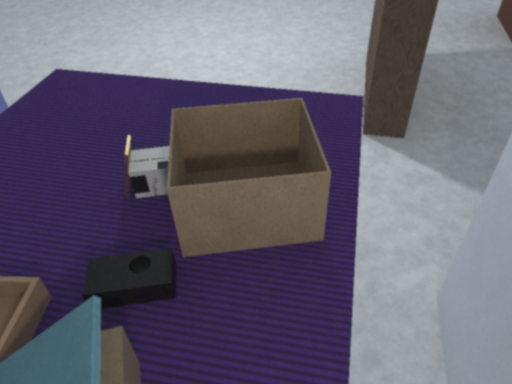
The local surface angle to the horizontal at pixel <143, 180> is 90°.
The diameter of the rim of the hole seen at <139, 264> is 3 centimeters.
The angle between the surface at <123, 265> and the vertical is 89°.
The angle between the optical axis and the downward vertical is 46°.
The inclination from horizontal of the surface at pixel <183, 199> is 90°.
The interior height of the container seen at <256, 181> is 13 centimeters.
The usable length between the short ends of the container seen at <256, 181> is 20 centimeters.
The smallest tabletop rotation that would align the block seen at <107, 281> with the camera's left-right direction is 8°.
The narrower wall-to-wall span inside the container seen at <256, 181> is 18 centimeters.
